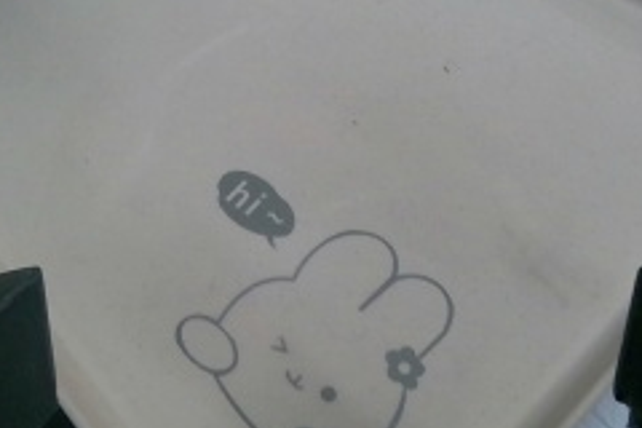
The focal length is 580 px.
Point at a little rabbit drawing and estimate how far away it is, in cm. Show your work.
Location: (316, 362)
Opposite edges: (247, 422), (415, 273)
Apparent size = √((415 − 247)² + (422 − 273)²) = 225 px
True size ≈ 6.9 cm
Distance from the camera = focal length × true size ÷ apparent size = 580 × 6.9 ÷ 225 = 17.8 cm
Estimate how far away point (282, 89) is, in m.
0.22
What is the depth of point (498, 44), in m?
0.23
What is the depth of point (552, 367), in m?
0.17
